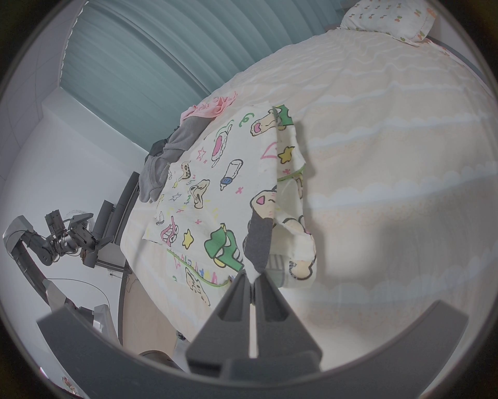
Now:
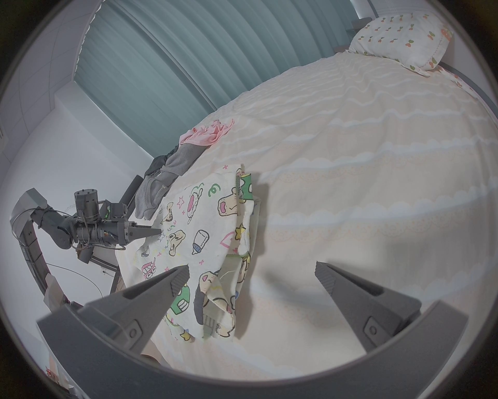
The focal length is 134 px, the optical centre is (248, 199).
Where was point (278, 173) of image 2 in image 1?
[304, 111]
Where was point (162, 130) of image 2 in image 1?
[156, 122]
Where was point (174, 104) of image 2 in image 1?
[166, 94]
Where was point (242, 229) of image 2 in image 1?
[290, 149]
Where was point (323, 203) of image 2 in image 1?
[357, 122]
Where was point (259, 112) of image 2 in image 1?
[264, 80]
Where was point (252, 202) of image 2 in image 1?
[293, 126]
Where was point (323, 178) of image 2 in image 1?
[350, 107]
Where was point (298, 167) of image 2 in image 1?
[324, 104]
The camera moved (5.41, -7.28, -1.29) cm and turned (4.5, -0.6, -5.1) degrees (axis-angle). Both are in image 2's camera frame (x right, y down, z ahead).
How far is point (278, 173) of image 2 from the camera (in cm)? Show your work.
Match in image 1: (304, 111)
Lens distortion: too large to triangulate
Depth ≈ 19.6 cm
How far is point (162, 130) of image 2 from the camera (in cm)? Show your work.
Match in image 1: (156, 122)
Lens distortion: too large to triangulate
Depth ≈ 163.2 cm
